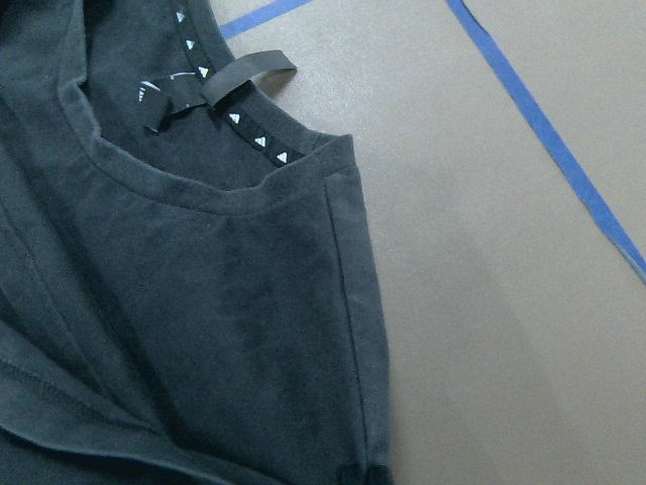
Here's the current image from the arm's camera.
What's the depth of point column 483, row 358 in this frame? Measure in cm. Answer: approx. 21.0cm
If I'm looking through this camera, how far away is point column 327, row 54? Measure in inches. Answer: approx. 10.1in
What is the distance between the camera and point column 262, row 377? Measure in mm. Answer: approx. 209mm
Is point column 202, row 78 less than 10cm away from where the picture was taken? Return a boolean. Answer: false
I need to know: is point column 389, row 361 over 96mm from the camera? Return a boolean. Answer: true
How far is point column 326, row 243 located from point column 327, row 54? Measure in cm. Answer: approx. 11.0cm
